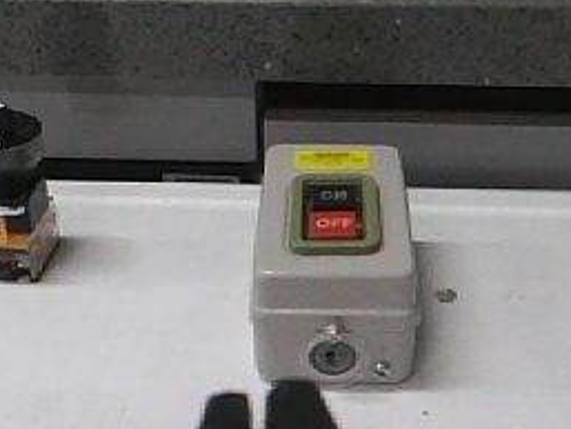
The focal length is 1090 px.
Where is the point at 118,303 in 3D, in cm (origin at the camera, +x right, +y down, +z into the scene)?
(-6.9, 3.7, 45.2)

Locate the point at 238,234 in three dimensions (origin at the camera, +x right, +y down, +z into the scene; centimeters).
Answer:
(-2.1, 0.9, 50.0)

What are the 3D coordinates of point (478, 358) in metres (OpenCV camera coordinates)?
(0.073, 0.054, 0.419)

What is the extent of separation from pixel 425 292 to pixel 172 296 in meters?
0.105

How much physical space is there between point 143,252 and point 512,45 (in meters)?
0.188

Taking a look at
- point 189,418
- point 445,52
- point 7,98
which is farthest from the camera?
point 7,98

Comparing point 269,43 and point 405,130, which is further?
point 405,130

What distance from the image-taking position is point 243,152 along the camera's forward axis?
53.9 centimetres

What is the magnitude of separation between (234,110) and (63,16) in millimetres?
92

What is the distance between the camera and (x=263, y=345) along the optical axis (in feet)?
1.295

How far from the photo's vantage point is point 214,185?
1.763ft

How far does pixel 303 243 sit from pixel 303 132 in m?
0.146

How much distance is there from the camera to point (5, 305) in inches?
17.70

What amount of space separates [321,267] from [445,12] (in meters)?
0.156

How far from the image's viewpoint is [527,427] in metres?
0.386

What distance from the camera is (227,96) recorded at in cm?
52.1

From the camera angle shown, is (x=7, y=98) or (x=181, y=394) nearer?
(x=181, y=394)

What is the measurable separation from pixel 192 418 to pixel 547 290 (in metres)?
0.163

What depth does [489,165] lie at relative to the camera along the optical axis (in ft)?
1.748

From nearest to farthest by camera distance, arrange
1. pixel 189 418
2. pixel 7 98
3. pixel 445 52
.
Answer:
1. pixel 189 418
2. pixel 445 52
3. pixel 7 98

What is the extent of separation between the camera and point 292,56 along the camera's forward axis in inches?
19.50

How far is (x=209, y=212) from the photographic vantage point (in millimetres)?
517

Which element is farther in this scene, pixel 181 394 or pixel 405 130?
pixel 405 130
